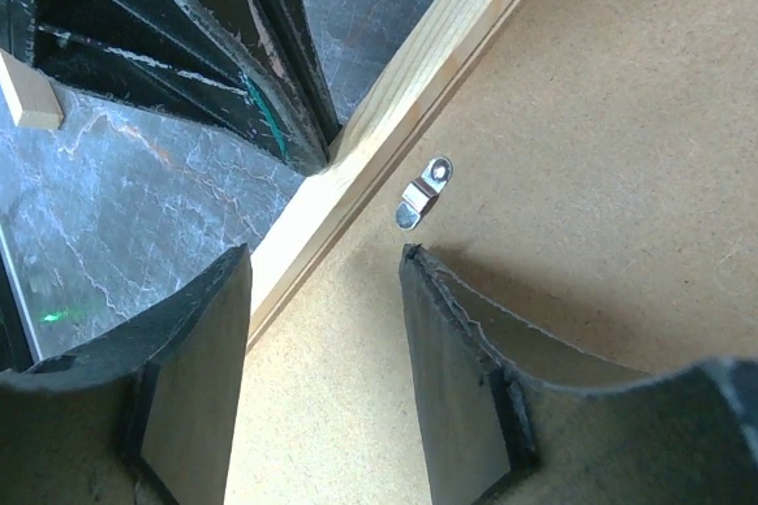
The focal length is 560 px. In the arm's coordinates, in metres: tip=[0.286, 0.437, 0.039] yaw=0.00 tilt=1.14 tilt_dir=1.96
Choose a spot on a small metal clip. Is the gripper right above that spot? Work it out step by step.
Small metal clip: at (421, 193)
Going straight down, the gripper lands at: (370, 257)
Gap right in the image ~ 0.019 m
Gap up in the image ~ 0.017 m
Image right, in the arm's axes = (cos(yaw), sin(yaw)) = (cos(0.00), sin(0.00)) = (1.000, 0.000)
Image up, in the arm's axes = (-sin(yaw), cos(yaw)) = (0.000, 1.000)
Move = gap right * image right + gap up * image up = 0.019 * (1.000, 0.000) + 0.017 * (0.000, 1.000) = (0.019, 0.017) m
New position = tip + move = (0.286, 0.437) + (0.019, 0.017) = (0.305, 0.454) m
Length of the move = sqrt(0.019**2 + 0.017**2) = 0.025 m
Lined up (within 0.02 m)? 0.025 >= 0.02, so no
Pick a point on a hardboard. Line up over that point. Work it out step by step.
Hardboard: at (658, 133)
Going straight down, the gripper lands at: (370, 257)
Gap right in the image ~ 0.076 m
Gap up in the image ~ 0.026 m
Image right, in the arm's axes = (cos(yaw), sin(yaw)) = (cos(0.00), sin(0.00)) = (1.000, 0.000)
Image up, in the arm's axes = (-sin(yaw), cos(yaw)) = (0.000, 1.000)
Move = gap right * image right + gap up * image up = 0.076 * (1.000, 0.000) + 0.026 * (0.000, 1.000) = (0.076, 0.026) m
New position = tip + move = (0.286, 0.437) + (0.076, 0.026) = (0.362, 0.463) m
Length of the move = sqrt(0.076**2 + 0.026**2) = 0.080 m
Lined up to begin with (within 0.02 m)? 0.080 >= 0.02, so no
